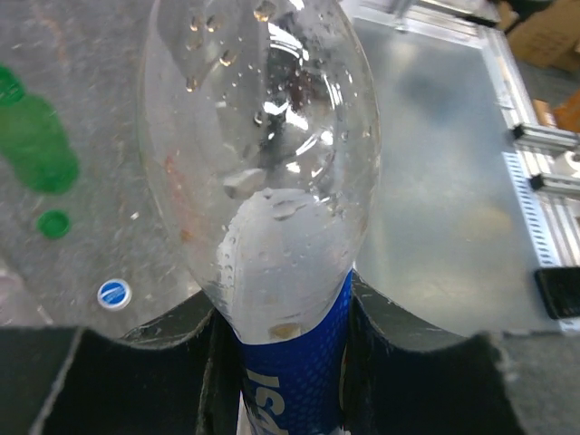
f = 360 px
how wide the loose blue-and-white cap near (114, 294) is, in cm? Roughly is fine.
3 cm.
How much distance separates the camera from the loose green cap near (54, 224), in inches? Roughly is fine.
15 in.
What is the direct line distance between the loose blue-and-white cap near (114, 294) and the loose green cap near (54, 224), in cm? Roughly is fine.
11 cm.
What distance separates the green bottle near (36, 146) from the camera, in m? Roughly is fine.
0.32 m.
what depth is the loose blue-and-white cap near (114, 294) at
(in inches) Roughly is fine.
14 in.
